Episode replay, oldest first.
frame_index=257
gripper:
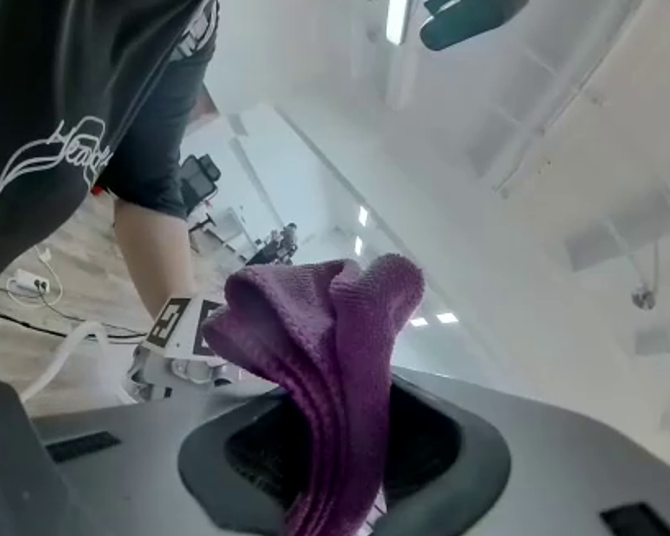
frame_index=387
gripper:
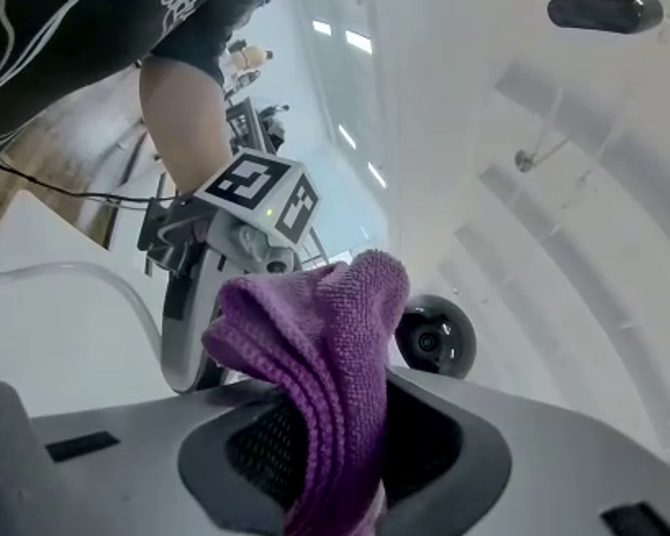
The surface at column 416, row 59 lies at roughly 1.81 metres from the camera.
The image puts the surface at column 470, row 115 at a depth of 2.45 metres.
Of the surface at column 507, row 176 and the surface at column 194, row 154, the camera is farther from the surface at column 507, row 176.
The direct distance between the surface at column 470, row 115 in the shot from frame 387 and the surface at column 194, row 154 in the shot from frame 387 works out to 3.35 metres.
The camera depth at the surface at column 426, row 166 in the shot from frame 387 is 3.09 metres.
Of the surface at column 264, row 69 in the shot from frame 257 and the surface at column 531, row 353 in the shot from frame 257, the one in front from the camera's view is the surface at column 531, row 353 in the shot from frame 257.
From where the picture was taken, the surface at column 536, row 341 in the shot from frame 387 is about 3.52 metres away.
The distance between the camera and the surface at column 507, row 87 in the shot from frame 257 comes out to 1.57 metres.
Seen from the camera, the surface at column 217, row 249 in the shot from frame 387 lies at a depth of 0.17 metres.
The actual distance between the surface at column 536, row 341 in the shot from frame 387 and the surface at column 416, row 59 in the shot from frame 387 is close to 4.64 metres.
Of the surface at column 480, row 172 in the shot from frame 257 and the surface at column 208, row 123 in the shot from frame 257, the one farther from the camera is the surface at column 208, row 123 in the shot from frame 257.
